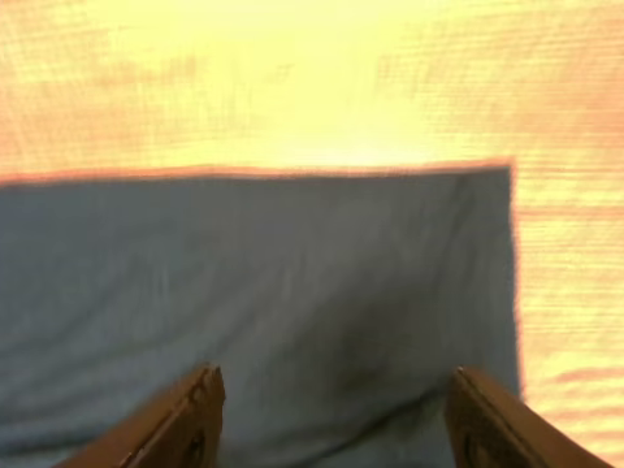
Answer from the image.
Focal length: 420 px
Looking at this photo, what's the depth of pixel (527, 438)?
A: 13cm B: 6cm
B
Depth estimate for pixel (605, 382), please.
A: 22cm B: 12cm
A
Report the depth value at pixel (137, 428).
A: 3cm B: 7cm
B
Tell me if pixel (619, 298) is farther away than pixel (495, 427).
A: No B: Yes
B
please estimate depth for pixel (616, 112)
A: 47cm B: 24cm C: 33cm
B
